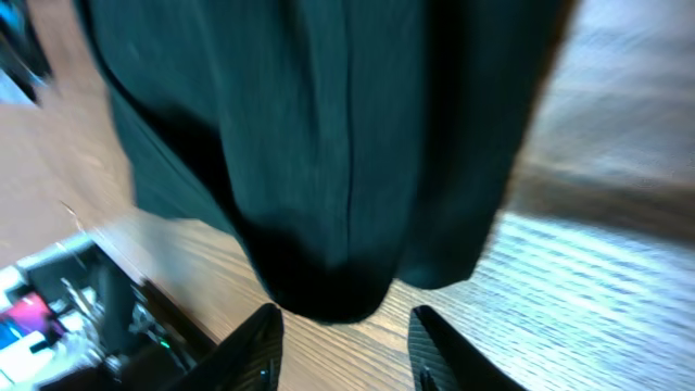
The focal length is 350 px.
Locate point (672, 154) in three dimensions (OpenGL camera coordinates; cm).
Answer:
(7.0, 0.8, -7.5)

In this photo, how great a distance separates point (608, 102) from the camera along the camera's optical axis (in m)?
0.08

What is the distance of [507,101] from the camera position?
0.302 feet

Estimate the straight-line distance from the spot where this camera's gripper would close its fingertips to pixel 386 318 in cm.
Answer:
7.9

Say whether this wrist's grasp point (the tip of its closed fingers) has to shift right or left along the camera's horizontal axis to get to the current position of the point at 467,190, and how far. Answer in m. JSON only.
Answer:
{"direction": "right", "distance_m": 0.038}

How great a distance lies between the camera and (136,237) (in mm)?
447

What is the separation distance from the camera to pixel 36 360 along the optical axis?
8.420 ft

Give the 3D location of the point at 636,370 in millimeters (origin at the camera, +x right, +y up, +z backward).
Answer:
(83, -50, -99)

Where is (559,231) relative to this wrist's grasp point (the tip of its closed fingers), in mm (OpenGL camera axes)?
(60, 24, -2)

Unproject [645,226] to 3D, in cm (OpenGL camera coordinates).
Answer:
(7.2, -0.8, -8.3)

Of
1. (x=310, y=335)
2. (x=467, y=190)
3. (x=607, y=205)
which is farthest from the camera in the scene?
(x=310, y=335)

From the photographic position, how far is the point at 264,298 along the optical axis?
0.25 metres

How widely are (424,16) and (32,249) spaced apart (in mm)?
1047

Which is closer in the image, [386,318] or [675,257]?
[675,257]

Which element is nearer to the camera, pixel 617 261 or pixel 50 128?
pixel 617 261

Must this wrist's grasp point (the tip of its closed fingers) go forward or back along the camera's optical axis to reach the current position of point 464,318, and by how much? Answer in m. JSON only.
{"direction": "forward", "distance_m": 0.039}

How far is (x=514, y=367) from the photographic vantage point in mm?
128

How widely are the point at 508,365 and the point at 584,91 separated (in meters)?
0.10

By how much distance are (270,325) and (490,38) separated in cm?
8.6

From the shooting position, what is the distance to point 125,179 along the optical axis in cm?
36.6

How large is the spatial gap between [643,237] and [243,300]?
261mm

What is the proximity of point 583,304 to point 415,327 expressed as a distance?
5.4cm

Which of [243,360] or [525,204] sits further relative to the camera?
[525,204]

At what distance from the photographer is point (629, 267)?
0.09m

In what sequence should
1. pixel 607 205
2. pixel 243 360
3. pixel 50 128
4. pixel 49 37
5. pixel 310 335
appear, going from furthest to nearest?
pixel 50 128 > pixel 49 37 > pixel 310 335 > pixel 607 205 > pixel 243 360

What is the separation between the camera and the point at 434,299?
140 mm

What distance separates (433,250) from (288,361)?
201 mm
